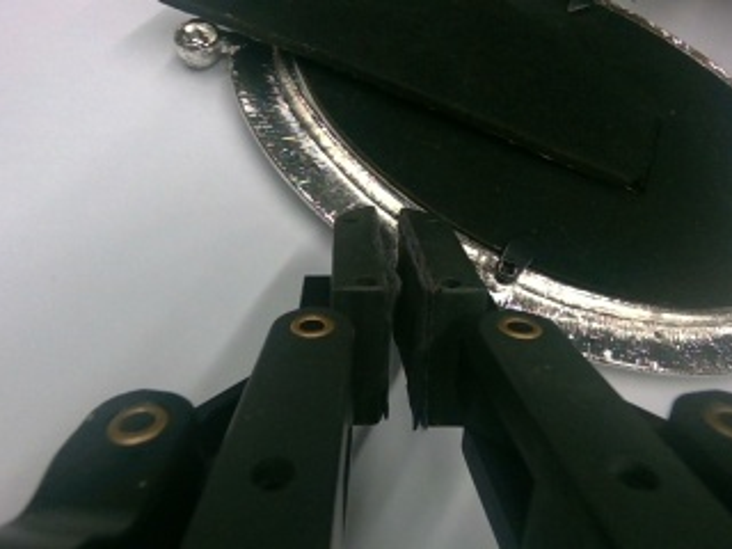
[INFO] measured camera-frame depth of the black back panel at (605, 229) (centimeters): 11.2
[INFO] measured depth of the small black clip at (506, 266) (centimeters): 10.5
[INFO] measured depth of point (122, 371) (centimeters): 9.6
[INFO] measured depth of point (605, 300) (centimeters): 10.4
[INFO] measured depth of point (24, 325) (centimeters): 9.7
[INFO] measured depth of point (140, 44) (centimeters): 13.4
